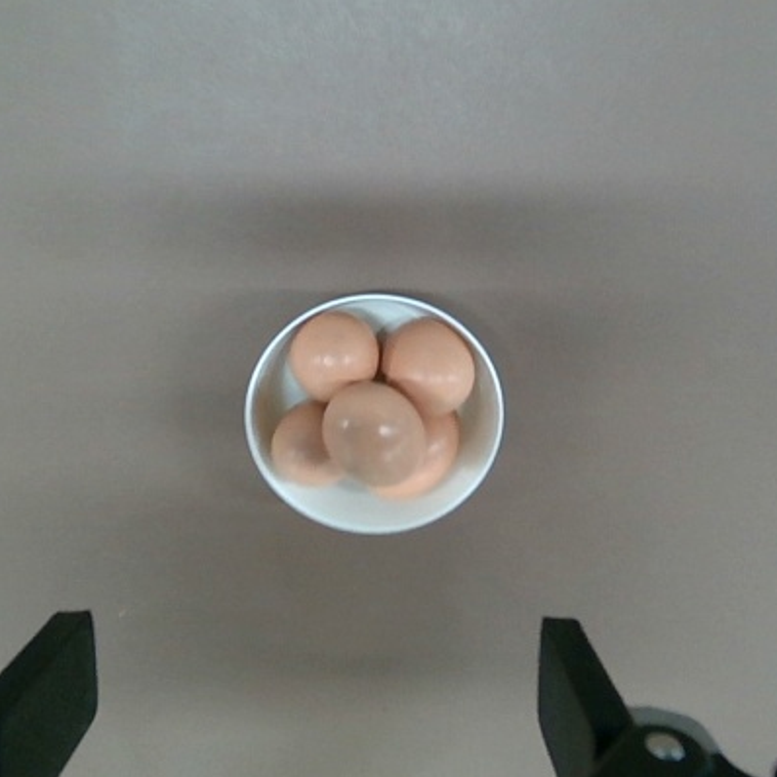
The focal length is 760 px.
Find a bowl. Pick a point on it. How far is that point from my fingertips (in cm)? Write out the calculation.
Where the fingertips would meet: at (324, 633), depth ~ 16.4 cm
Bowl: at (344, 506), depth ~ 37.6 cm
Forward = object depth - fingertip depth = 37.6 - 16.4 = 21.2 cm
Right of the fingertips ~ -0.4 cm
Down from the fingertips ~ 1.4 cm
Straight-line distance = sqrt(forward**2 + right**2 + down**2) = sqrt(21.2**2 + (-0.4)**2 + 1.4**2) = 21.2 cm
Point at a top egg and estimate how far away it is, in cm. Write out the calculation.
Position in the image: (332, 356)
Edge pixels: (293, 372), (373, 332)
Span in the image = sqrt((373 - 293)**2 + (372 - 332)**2) = 89 px
Actual span ~ 4.1 cm
Depth = focal length * actual span / span in the image = 760 * 4.1 / 89 = 35.0 cm
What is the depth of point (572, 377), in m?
0.398
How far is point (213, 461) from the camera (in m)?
0.409
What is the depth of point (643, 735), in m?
0.107
